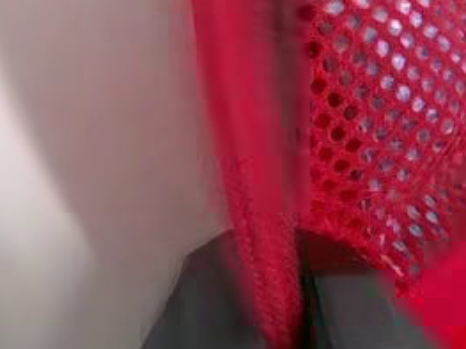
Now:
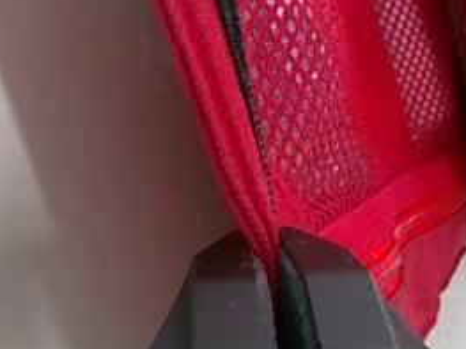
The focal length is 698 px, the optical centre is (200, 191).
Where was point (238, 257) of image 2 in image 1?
on the gripper
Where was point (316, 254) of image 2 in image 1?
on the gripper
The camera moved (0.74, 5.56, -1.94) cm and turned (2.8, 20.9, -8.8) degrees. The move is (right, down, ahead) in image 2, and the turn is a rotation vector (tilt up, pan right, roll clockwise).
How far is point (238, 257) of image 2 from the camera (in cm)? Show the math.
Match in image 1: it moves with the camera, so can't triangulate
Depth ~ 8.0 cm
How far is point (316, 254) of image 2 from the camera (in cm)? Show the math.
Match in image 1: it moves with the camera, so can't triangulate
Depth ~ 8.1 cm
